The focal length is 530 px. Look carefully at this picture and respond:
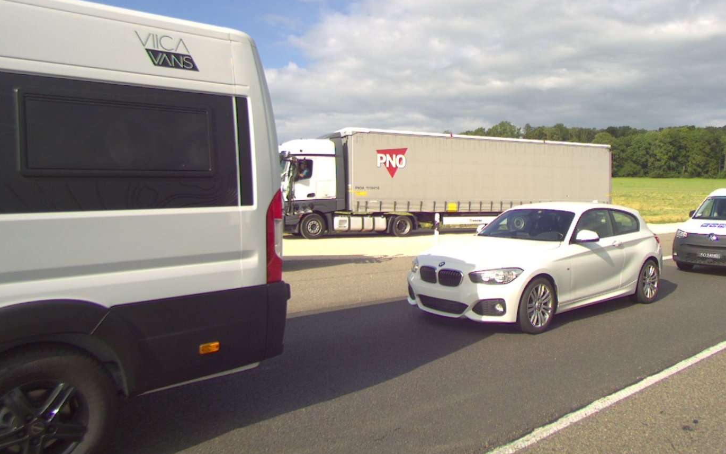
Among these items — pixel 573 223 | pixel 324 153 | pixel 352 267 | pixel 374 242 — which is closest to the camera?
pixel 573 223

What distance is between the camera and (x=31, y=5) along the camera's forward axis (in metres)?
2.71

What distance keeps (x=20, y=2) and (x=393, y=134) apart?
18.3 m

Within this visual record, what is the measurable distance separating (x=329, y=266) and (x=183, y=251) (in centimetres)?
832

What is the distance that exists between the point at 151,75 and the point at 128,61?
0.13m

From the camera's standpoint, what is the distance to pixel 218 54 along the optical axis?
327 cm

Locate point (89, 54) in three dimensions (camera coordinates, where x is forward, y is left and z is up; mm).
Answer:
(2864, 1440, 882)

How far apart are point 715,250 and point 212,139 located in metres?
10.1

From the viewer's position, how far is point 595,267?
20.8ft

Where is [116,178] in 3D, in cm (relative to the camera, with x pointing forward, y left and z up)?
(289, 130, 25)

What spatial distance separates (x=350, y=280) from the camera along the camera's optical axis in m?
9.31

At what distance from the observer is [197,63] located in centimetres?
313

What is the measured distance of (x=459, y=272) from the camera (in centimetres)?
568

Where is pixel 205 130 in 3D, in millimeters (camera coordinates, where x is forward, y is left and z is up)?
(3139, 913, 549)

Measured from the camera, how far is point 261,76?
11.3 ft

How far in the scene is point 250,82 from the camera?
336 cm

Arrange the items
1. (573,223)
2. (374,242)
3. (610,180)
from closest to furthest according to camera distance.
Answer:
(573,223) < (374,242) < (610,180)

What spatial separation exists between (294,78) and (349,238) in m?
16.3

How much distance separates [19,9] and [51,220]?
3.33 ft

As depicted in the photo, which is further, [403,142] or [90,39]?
[403,142]

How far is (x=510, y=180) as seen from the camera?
22617mm

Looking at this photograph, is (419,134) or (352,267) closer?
(352,267)

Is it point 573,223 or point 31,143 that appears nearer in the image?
point 31,143
